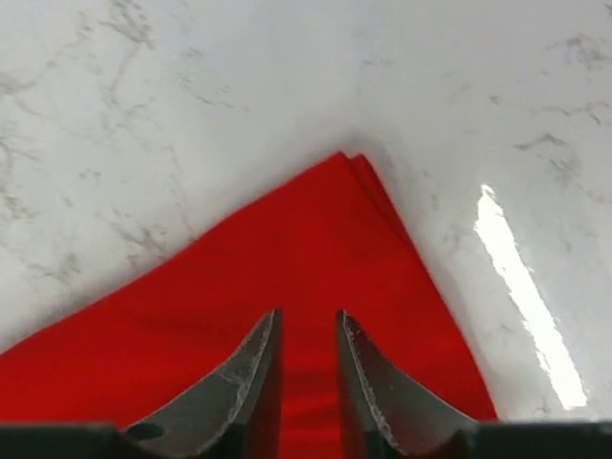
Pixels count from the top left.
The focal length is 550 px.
Point (47, 394) sits 22.5 centimetres from the camera.
Point (444, 294) sits 18.7 centimetres from the camera.
The range from the camera to point (7, 271) is 22.5 centimetres.
